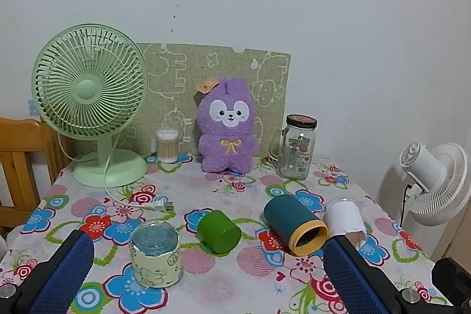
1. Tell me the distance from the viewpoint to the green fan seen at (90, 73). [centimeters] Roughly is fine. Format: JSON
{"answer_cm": 42}
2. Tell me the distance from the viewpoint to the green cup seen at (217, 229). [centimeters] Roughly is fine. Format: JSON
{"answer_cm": 38}
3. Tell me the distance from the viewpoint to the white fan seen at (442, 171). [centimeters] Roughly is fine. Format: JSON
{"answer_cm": 62}
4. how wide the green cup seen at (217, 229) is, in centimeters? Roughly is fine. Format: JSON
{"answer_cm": 6}
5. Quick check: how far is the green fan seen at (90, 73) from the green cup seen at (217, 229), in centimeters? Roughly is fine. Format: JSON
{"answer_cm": 32}
